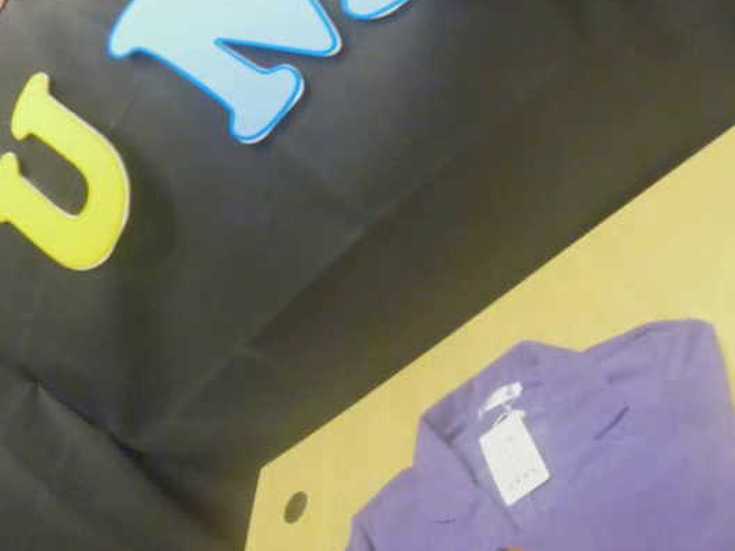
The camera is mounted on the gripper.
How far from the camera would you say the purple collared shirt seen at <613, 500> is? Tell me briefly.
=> The purple collared shirt seen at <613, 500> sits about 225 millimetres away.
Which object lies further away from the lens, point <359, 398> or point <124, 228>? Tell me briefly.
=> I think point <359, 398>.
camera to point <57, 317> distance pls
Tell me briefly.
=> Somewhere near 642 millimetres.
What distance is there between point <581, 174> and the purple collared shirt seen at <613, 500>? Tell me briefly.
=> Looks like 390 millimetres.
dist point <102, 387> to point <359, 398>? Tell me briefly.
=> Roughly 485 millimetres in a straight line.
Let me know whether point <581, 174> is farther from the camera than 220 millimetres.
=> Yes.
